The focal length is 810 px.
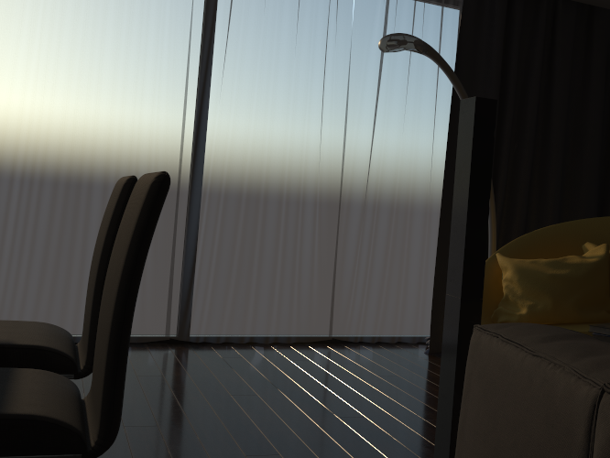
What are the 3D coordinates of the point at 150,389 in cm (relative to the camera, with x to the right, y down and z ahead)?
(-72, 75, 388)

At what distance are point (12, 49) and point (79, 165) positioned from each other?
738mm

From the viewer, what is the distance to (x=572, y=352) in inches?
62.4

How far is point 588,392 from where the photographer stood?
1.37m

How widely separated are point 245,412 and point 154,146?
2.00m

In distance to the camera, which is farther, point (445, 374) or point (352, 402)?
point (352, 402)

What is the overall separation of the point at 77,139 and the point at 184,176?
659 millimetres

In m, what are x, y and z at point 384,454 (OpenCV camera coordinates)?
(0.30, 0.85, 3.09)

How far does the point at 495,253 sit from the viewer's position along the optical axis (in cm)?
435

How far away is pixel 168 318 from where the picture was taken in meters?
5.04

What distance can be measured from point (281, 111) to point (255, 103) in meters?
0.18

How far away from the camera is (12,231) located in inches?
185

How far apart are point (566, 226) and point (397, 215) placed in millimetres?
1477

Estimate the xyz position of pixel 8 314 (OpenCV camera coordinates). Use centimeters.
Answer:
(-165, 47, 468)

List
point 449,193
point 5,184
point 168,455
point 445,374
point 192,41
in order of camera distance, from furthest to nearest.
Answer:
point 449,193, point 192,41, point 5,184, point 168,455, point 445,374

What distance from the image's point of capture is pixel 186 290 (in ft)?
16.6

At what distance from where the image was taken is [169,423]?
3.34 meters

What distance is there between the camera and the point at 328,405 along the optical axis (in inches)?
149

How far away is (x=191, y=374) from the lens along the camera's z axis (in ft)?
14.0

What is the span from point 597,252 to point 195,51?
2.67 m

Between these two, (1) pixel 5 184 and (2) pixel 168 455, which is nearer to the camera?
(2) pixel 168 455

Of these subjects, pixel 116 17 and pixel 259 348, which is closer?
pixel 116 17

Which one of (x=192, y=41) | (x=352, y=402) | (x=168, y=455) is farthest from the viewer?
(x=192, y=41)
